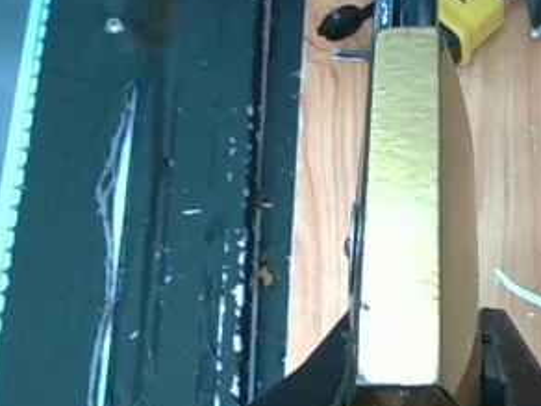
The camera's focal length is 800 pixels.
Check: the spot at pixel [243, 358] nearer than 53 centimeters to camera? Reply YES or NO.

YES

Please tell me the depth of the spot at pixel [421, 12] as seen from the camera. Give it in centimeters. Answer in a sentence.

The distance from the camera to the spot at pixel [421, 12] comes out to 10.8 centimeters.

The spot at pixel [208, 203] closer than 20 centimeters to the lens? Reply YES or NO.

NO

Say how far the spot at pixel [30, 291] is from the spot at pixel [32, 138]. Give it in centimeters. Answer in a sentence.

Measured point to point, the spot at pixel [30, 291] and the spot at pixel [32, 138] are 8.3 centimeters apart.

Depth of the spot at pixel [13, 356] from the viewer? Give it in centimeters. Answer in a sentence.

Measured from the camera, the spot at pixel [13, 356] is 40.8 centimeters away.

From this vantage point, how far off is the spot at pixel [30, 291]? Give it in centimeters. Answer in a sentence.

As far as I can tell, the spot at pixel [30, 291] is 41.8 centimeters from the camera.

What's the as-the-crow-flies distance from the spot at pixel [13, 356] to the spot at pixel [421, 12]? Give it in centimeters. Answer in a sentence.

In the real scene, the spot at pixel [13, 356] and the spot at pixel [421, 12] are separated by 34.4 centimeters, point to point.

